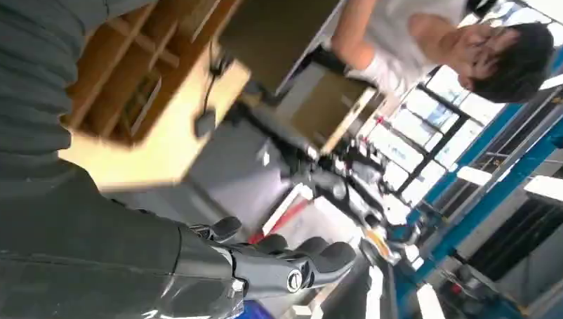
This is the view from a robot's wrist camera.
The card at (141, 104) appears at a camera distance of 28.2 cm.
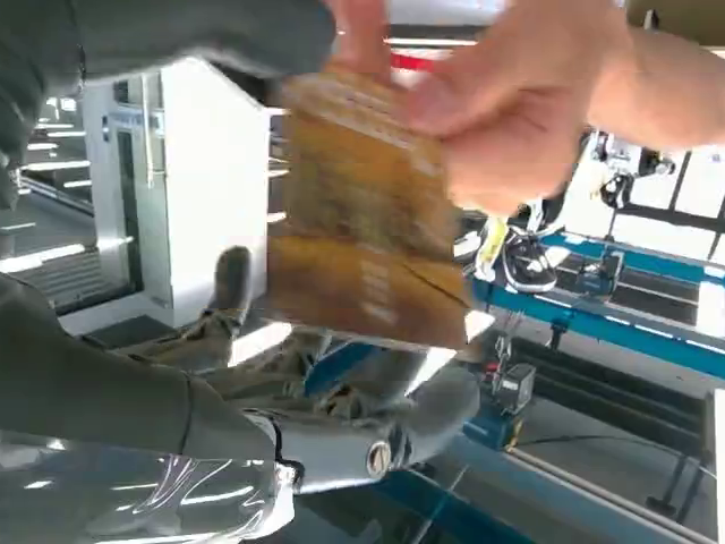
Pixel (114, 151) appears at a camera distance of 354.0 cm.
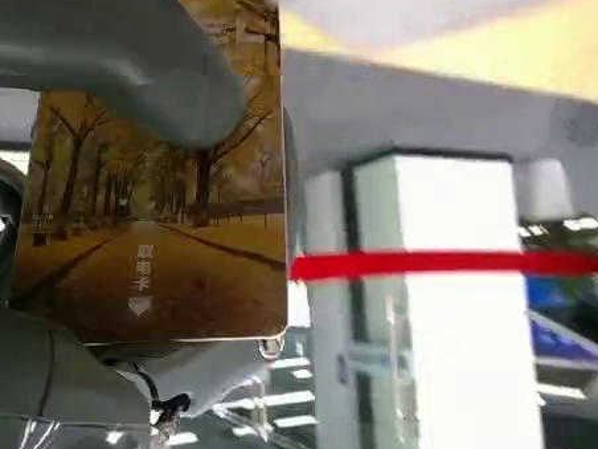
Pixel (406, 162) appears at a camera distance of 350.7 cm.
